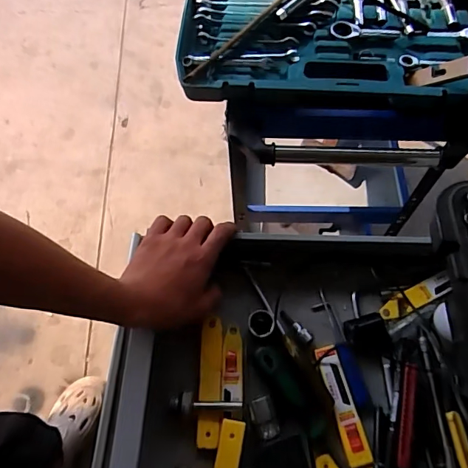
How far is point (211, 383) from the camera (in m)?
0.475
